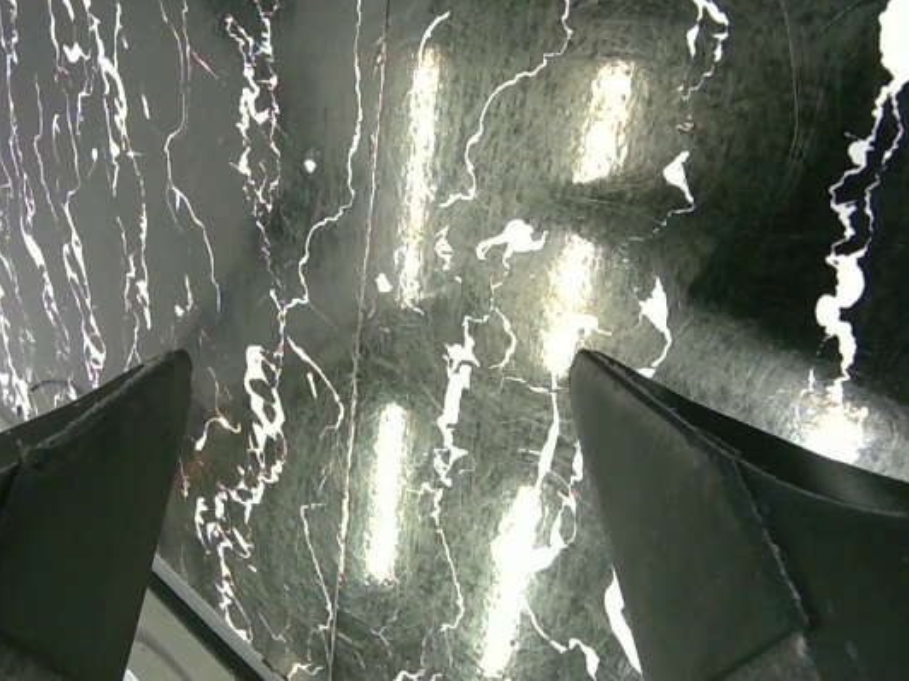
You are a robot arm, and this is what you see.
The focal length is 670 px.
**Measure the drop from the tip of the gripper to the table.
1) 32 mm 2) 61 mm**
2)

